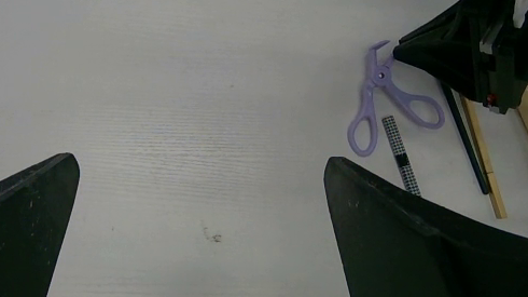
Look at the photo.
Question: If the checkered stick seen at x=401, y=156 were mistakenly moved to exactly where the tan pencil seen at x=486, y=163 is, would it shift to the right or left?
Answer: right

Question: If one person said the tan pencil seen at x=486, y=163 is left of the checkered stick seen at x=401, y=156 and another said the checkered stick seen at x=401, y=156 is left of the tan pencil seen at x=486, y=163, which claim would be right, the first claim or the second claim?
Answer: the second claim

